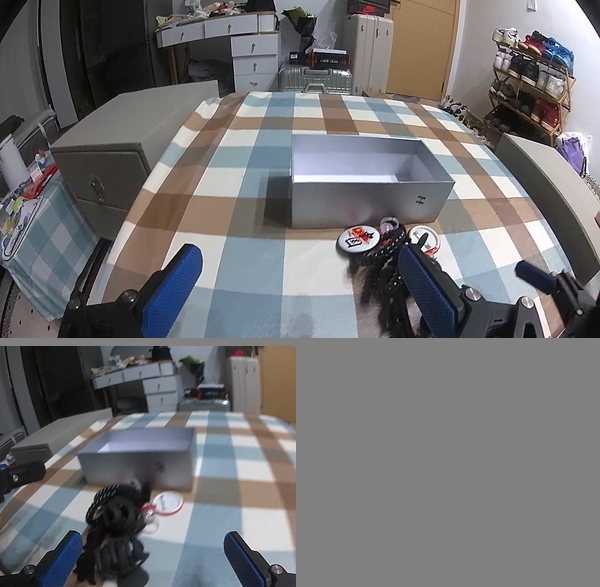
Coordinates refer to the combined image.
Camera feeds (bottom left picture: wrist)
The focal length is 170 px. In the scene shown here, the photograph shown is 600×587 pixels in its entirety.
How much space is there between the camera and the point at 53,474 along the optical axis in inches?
14.32

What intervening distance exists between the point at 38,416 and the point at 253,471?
3.064 m

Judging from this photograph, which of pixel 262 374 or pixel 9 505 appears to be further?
pixel 262 374

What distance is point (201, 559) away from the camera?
141 mm

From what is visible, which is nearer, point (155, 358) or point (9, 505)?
point (9, 505)

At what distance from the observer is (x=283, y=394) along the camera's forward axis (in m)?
1.476

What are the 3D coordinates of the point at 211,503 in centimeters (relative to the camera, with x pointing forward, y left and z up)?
(20.5, -8.1, -4.7)

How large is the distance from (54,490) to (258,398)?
169.8cm

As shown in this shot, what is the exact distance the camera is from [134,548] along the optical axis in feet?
0.411

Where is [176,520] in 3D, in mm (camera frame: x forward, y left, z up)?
(192, -33, -63)

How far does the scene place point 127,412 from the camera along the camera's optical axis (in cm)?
199.3

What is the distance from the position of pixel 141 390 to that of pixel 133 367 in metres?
0.519

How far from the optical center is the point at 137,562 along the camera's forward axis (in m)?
0.125

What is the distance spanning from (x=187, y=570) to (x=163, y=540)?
44mm

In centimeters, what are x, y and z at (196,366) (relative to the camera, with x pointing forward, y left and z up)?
(154.5, -49.6, 107.6)

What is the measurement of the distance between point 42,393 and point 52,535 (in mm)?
2729

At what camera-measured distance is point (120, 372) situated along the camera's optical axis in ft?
5.286

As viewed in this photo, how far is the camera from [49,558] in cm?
7.0

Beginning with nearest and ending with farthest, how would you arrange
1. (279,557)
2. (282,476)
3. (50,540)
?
(279,557) < (50,540) < (282,476)

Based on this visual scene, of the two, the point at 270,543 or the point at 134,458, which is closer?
the point at 270,543

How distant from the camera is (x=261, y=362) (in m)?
1.393

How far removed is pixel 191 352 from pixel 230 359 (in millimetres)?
618

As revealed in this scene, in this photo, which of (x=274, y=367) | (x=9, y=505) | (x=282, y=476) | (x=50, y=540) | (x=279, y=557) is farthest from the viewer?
(x=274, y=367)
